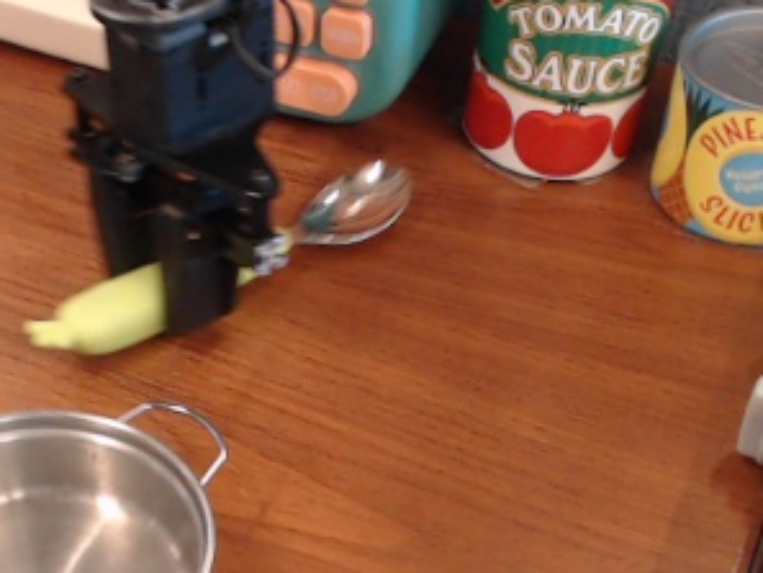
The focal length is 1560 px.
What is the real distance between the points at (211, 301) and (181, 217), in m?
0.042
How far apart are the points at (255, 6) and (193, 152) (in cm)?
4.7
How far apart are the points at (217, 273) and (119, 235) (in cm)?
3.7
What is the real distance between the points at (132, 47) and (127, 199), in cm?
6.2
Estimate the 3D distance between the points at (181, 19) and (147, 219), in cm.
9.0
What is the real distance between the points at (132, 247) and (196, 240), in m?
0.050
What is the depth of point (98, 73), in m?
0.512
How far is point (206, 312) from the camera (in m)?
0.511
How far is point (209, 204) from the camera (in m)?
0.474
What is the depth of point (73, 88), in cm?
50.4
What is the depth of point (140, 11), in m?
0.441
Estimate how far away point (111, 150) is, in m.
0.501
